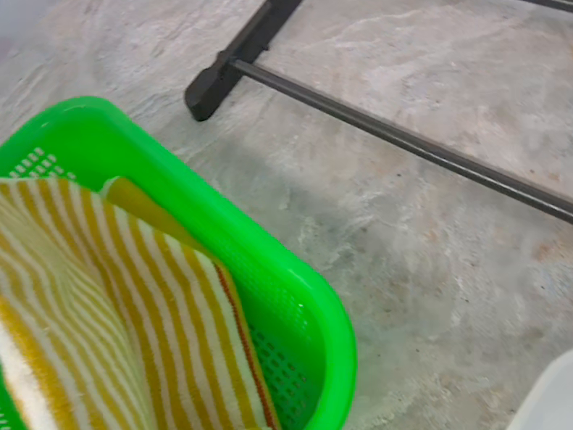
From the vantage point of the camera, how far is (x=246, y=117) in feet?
1.68

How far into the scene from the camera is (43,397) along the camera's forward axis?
0.21m

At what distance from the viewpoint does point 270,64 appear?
0.54 metres

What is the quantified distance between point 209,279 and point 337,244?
0.358 feet

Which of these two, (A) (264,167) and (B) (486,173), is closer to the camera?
(B) (486,173)

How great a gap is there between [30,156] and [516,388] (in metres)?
0.44

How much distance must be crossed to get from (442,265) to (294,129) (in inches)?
7.69

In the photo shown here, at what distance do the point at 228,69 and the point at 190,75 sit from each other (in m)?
0.06

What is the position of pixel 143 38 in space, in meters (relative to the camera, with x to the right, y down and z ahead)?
(-0.181, -0.208, 0.629)

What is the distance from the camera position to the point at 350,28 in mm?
525

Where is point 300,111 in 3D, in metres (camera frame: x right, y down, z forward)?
(0.015, -0.097, 0.491)

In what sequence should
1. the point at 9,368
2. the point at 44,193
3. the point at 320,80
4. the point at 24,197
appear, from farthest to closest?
the point at 320,80 → the point at 44,193 → the point at 24,197 → the point at 9,368

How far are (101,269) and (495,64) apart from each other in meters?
0.39

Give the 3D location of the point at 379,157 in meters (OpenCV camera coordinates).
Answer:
(0.084, -0.048, 0.437)

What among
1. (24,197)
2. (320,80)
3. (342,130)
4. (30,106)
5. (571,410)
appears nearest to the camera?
(571,410)

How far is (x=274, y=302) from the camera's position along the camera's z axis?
36.2 centimetres

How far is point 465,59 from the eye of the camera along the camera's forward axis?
461 millimetres

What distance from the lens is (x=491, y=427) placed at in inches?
12.30

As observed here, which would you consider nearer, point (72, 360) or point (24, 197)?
point (72, 360)

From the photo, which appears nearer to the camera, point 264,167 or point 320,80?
point 264,167

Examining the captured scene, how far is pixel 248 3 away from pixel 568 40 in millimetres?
355

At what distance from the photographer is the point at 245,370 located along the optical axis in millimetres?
349

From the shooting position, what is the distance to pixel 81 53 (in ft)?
2.15
